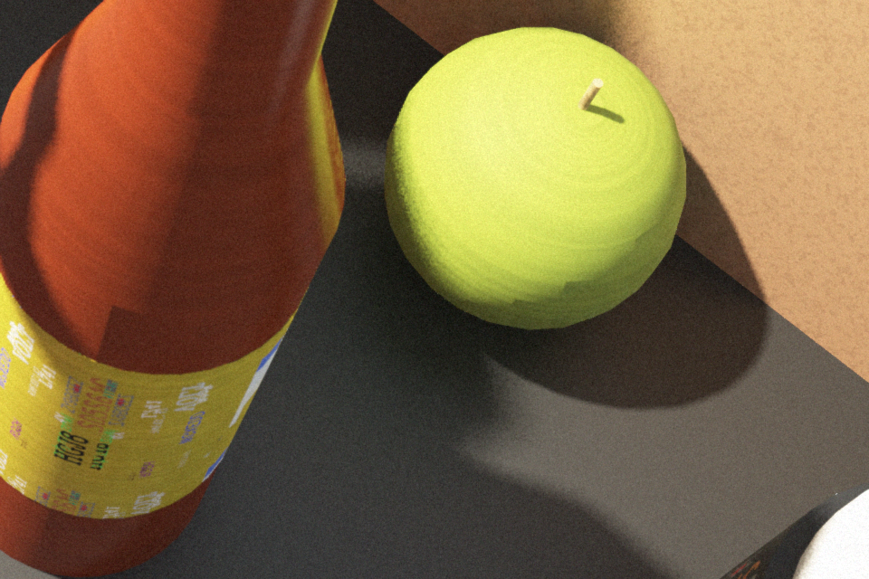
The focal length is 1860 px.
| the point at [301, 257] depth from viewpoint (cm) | 31.2 |
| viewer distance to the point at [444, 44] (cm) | 51.6 |
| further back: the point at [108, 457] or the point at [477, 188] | point at [477, 188] |
